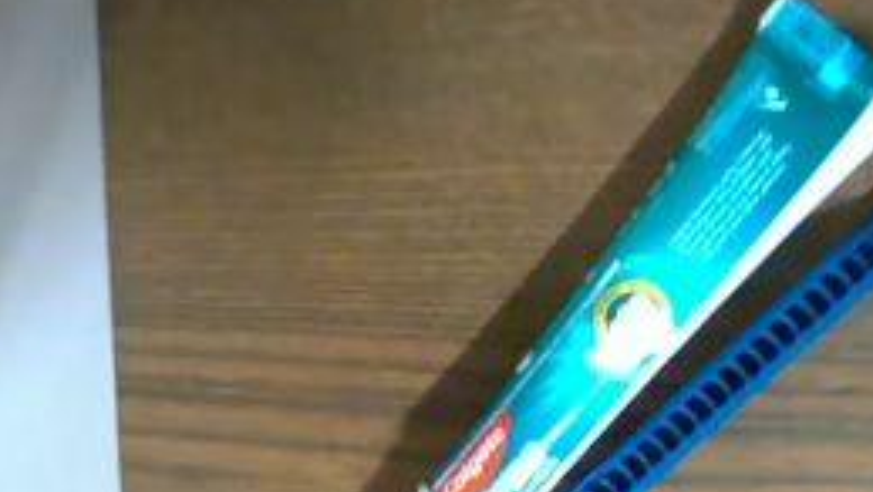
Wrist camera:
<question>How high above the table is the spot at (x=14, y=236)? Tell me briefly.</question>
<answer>Its height is 4.6 cm.</answer>
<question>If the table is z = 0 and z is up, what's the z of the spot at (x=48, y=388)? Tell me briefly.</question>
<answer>Its height is 3.4 cm.</answer>
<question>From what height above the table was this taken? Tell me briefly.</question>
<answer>It's 25.1 cm up.</answer>
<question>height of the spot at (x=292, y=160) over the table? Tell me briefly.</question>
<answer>Its height is 0.0 cm.</answer>
